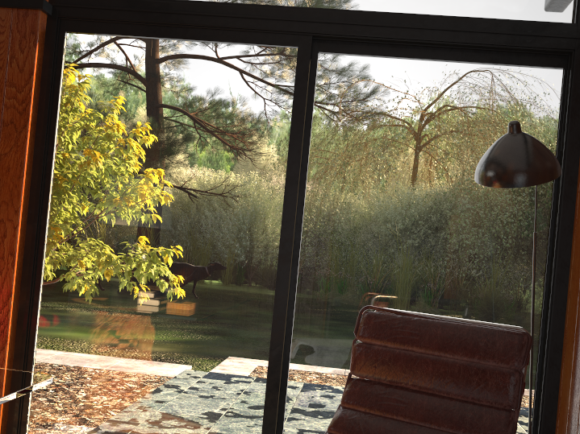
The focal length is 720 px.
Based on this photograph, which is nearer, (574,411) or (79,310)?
(574,411)

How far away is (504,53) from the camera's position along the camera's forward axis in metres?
2.87

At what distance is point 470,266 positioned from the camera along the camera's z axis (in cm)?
284

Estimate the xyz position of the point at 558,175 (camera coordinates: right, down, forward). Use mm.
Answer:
(811, -126, 2158)

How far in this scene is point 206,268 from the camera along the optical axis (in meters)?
2.91

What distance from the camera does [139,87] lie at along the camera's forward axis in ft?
9.77

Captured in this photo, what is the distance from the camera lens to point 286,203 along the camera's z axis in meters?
2.88

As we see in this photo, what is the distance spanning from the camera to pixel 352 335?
288 centimetres

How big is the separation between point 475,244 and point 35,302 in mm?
1821

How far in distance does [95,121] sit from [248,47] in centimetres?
70

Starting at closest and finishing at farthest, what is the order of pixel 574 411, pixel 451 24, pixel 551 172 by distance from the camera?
pixel 551 172
pixel 574 411
pixel 451 24

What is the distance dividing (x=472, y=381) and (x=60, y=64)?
2.08 metres

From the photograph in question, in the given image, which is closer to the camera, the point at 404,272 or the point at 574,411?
the point at 574,411

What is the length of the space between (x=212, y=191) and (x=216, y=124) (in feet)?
0.90

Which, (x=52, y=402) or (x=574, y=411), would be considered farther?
(x=52, y=402)

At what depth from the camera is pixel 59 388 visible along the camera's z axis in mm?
2949

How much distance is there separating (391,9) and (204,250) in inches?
48.4

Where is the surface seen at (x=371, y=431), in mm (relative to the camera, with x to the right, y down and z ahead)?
(255, 673, 2214)

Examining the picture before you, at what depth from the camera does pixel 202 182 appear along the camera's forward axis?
115 inches

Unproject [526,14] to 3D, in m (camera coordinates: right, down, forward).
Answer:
(0.93, -0.80, 2.83)

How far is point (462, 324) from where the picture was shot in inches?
88.5

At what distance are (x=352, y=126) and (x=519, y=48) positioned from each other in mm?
716

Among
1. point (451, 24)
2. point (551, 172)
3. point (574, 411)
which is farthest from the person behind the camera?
point (451, 24)
